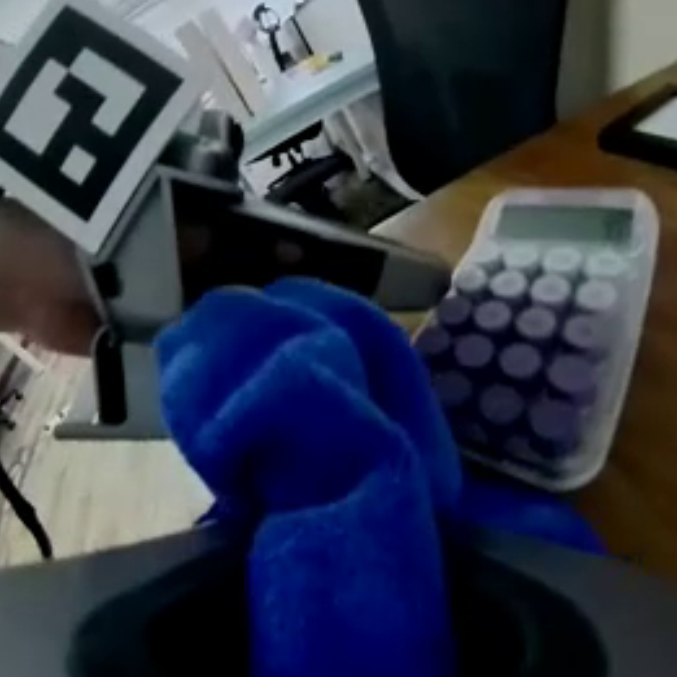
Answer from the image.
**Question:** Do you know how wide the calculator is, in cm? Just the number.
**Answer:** 8.6

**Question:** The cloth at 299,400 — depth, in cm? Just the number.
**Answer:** 8.2

